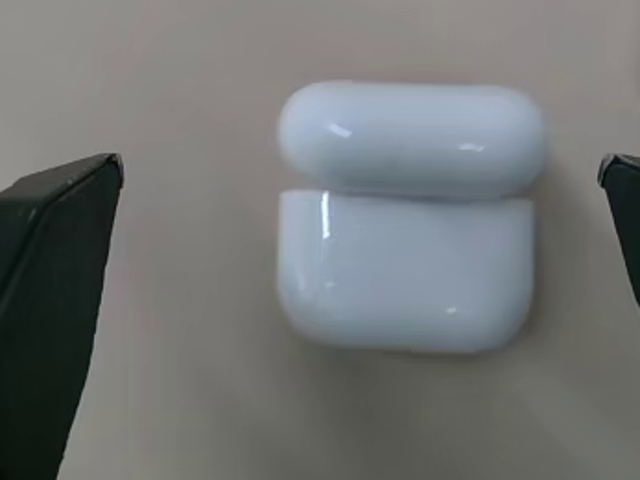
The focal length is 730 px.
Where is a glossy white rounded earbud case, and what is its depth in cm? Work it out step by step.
Pixel: (401, 257)
Opposite edges: (405, 349), (415, 85)
Size in the image = √((415 − 405)² + (349 − 85)²) = 264 px
Real size ≈ 4.5 cm
Depth = focal length × real size / size in the image = 730 × 4.5 / 264 = 12.4 cm
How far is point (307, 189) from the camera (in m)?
0.131
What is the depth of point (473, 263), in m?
0.124
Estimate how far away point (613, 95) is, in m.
0.143
